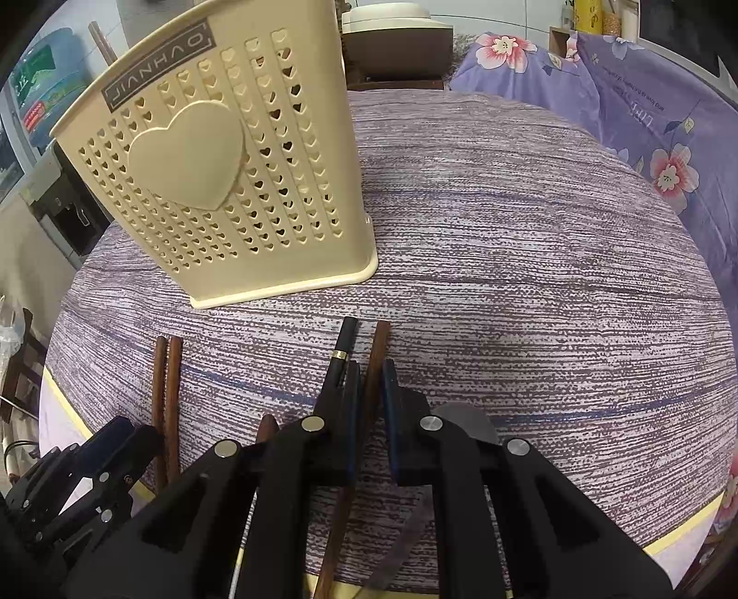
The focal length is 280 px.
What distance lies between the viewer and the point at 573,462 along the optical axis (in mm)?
88

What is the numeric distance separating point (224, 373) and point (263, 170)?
10.9 cm

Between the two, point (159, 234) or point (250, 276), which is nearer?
point (159, 234)

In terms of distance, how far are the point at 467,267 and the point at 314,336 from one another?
9.5 cm

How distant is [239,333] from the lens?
6.05 inches

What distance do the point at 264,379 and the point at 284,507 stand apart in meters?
0.098

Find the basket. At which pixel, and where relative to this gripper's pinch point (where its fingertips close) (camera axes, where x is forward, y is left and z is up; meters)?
(286, 184), offset (-0.022, 0.036, 0.083)

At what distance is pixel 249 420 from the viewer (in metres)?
0.123

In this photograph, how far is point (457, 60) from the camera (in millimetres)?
438

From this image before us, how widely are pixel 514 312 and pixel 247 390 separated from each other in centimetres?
14.7

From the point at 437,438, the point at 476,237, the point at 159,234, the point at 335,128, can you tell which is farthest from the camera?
the point at 476,237

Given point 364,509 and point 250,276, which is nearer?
point 364,509

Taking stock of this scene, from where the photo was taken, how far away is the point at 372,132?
283mm

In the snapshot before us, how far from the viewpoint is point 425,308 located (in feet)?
0.483

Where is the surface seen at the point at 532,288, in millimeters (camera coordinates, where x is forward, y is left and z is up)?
(143, -92, 5)

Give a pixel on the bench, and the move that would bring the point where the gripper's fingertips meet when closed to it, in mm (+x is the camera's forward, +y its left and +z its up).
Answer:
[530, 286], offset (14, -90, 43)

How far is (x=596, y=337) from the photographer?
0.389ft

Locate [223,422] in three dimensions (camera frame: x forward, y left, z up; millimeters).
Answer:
(124, 77, -66)

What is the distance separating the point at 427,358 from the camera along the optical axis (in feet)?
0.431
